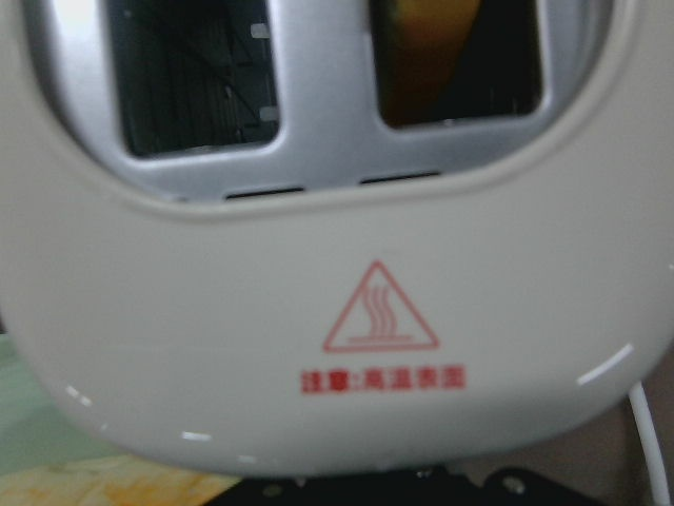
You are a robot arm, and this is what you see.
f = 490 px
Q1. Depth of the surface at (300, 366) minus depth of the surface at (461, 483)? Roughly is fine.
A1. -4 cm

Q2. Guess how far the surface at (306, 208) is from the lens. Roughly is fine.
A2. 8 cm

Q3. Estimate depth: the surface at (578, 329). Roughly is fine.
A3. 8 cm

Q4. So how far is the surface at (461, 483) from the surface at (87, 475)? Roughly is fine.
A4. 18 cm

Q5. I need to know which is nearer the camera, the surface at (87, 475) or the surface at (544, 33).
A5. the surface at (544, 33)

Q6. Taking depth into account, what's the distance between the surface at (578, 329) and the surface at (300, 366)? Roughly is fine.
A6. 4 cm

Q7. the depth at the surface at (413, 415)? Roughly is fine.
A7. 8 cm

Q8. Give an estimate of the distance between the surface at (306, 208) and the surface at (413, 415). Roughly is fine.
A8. 4 cm

